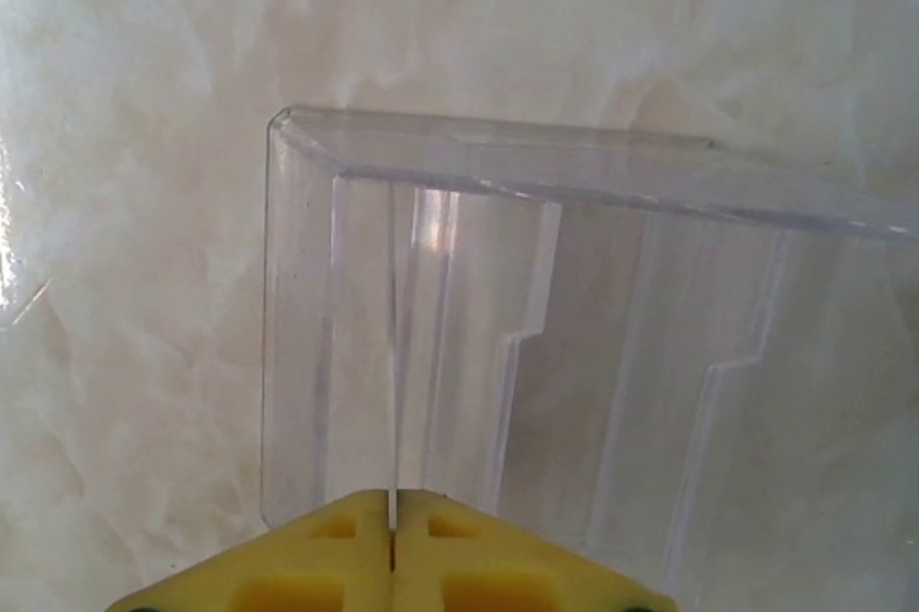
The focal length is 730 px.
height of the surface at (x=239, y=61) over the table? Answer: 0.0cm.
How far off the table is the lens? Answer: 15.8cm.
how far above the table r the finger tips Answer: 8.0cm.
